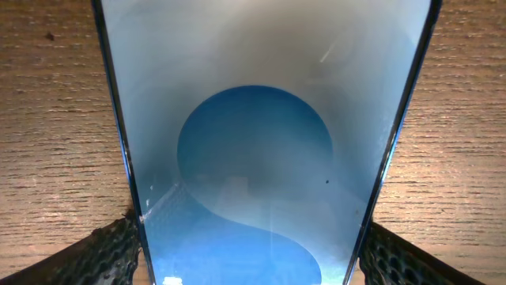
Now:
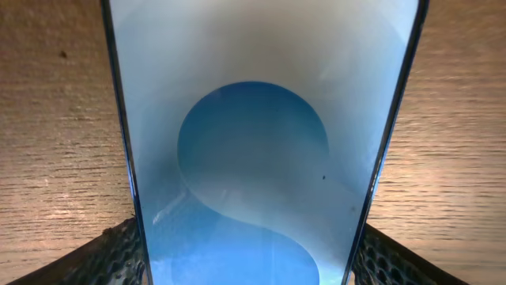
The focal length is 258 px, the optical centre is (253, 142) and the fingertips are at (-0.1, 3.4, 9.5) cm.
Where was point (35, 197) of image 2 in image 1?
[23, 198]
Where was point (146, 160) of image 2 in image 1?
[144, 157]
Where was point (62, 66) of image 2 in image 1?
[48, 49]
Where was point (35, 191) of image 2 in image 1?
[22, 192]
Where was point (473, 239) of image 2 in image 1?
[502, 245]
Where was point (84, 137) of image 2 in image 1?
[75, 131]
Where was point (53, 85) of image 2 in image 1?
[39, 72]
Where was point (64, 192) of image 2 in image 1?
[54, 193]
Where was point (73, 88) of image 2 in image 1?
[62, 75]
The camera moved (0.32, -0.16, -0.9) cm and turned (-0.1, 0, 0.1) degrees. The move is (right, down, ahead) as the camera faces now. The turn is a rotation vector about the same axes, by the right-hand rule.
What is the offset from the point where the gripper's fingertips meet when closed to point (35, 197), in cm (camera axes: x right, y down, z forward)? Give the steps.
In image 1: (23, 198)
Lens distortion: small
Without the rotation = (23, 198) rotated by (0.1, 0, -0.1) degrees = (23, 198)
Parallax in x = 23 - 35 = -12 px
Pixels from centre = 23 - 253 = -230 px
Depth = (focal length · move right - pixels from centre · move ahead) / parallax = (258 · 0.32 - (-230) · (-0.9)) / (-12) = (82.56 - 207) / (-12) = -124.44 / (-12) = 10.4 cm
Right of the camera = (x - centre x) · depth / focal length = (35 - 253) · 10.4 / 258 = -8.8 cm
Down from the camera = (y - centre y) · depth / focal length = (197 - 142) · 10.4 / 258 = 2.2 cm
Offset = (right, down, depth) - fingertips = (-8.8, 2.2, 10.4) - (-0.1, 3.4, 9.5) = (-8.7, -1.2, 0.9) cm
Is that point where the fingertips would close? no
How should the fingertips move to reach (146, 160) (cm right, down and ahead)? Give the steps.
In image 1: (144, 157)
Lens distortion: small
Without the rotation = (144, 157) rotated by (0.1, 0, -0.1) degrees = (144, 157)
Parallax in y = 157 - 160 = -3 px, too small to triangulate
Estimated depth ≈ 7.6 cm
Right of the camera = (x - centre x) · depth / focal length = (146 - 253) · 7.6 / 258 = -3.2 cm
Down from the camera = (y - centre y) · depth / focal length = (160 - 142) · 7.6 / 258 = 0.5 cm
Offset = (right, down, depth) - fingertips = (-3.2, 0.5, 7.6) - (-0.1, 3.4, 9.5) = (-3.1, -2.9, -1.9) cm
Is that point where the fingertips would close? no
